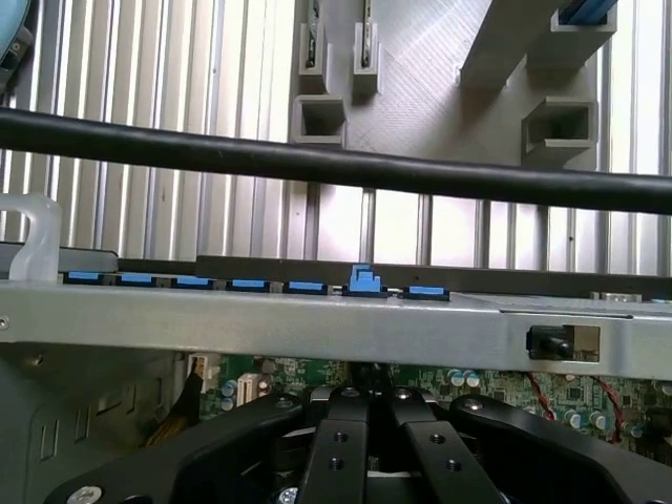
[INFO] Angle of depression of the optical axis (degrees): 85°
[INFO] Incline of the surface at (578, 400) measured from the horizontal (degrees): 2°
